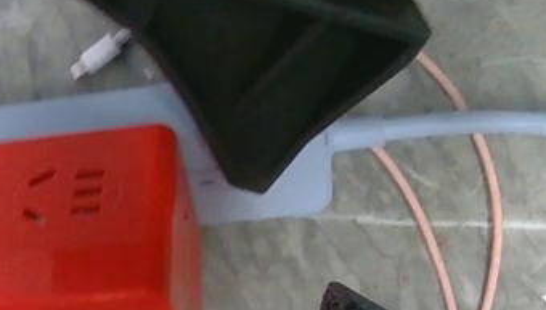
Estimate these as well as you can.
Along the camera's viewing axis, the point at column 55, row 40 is 26.4 centimeters out.
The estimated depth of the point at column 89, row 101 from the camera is 24.2 centimeters.
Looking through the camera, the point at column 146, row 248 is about 16.9 centimeters away.
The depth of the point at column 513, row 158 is 24.7 centimeters.
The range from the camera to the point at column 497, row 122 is 24.6 centimeters.
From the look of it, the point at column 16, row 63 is 26.6 centimeters from the camera.
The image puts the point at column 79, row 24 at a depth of 26.3 centimeters.
